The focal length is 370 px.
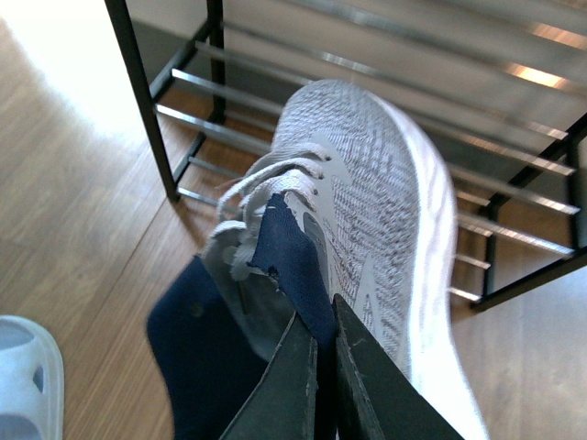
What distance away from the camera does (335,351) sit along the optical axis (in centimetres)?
7.7

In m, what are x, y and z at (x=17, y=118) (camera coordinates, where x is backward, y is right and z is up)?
(-0.625, -0.477, 0.183)

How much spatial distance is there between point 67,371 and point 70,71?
558 mm

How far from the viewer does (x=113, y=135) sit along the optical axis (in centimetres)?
63.6

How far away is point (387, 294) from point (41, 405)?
0.462 m

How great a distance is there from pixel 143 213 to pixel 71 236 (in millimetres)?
107

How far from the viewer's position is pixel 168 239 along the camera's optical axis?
55.5 centimetres

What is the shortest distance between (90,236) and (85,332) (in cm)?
14.4

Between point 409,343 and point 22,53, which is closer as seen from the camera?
point 409,343

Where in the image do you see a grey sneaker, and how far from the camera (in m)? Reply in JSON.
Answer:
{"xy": [367, 183], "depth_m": 0.154}

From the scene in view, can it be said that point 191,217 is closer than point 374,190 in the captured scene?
No

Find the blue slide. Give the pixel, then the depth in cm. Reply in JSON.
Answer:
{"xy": [23, 376], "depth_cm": 41.1}

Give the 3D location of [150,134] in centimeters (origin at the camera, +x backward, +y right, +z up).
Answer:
(-46.0, -18.1, 11.4)

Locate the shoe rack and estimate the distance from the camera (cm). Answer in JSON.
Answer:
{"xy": [138, 92], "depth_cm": 39.4}

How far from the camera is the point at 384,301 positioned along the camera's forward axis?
0.427 ft

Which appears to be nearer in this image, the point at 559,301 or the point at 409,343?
the point at 409,343

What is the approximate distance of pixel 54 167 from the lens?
23.29 inches

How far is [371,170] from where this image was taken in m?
0.158

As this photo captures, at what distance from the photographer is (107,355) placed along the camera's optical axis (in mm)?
470

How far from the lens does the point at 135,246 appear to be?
21.38 inches
